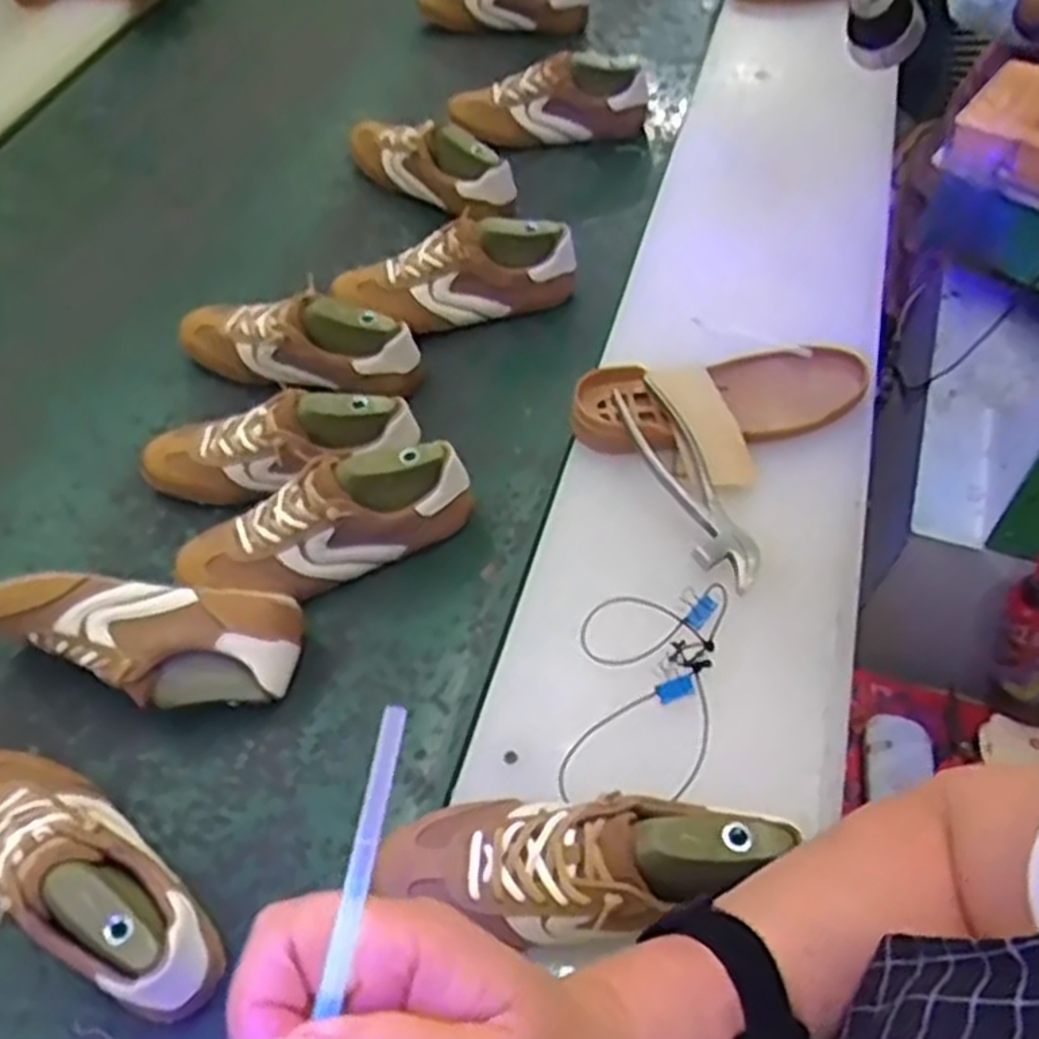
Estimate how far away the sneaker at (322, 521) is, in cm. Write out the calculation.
Edge pixels: (180, 581), (461, 458)
True span across the line of sight ≈ 25.8 cm
Span in pixels = sqrt((461 - 180)^2 + (581 - 458)^2) = 307 px
Focal length ≈ 920 px
Depth = focal length * true span / span in pixels = 920 * 25.8 / 307 = 77.3 cm
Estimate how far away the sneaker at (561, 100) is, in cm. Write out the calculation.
Edge pixels: (447, 109), (648, 89)
True span across the line of sight ≈ 25.8 cm
Span in pixels = sqrt((648 - 447)^2 + (109 - 89)^2) = 202 px
Depth = focal length * true span / span in pixels = 920 * 25.8 / 202 = 117.5 cm
